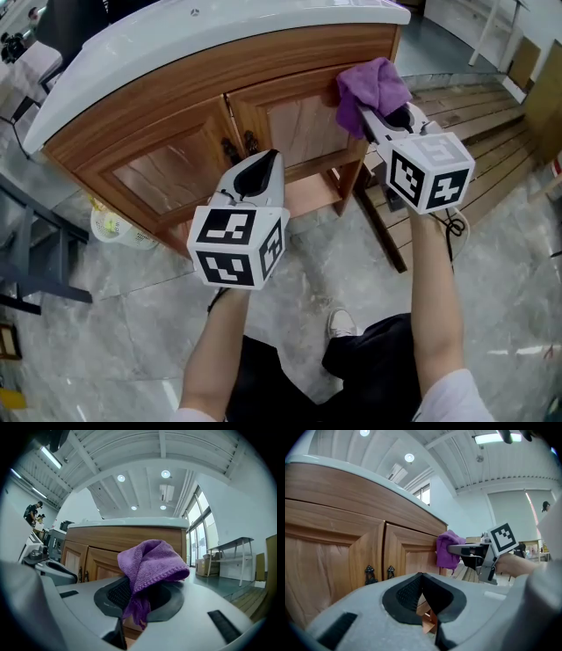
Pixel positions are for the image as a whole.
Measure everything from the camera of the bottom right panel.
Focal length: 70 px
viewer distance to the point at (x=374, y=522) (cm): 10.0
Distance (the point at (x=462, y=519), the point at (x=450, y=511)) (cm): 57.8
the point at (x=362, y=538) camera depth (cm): 8.6
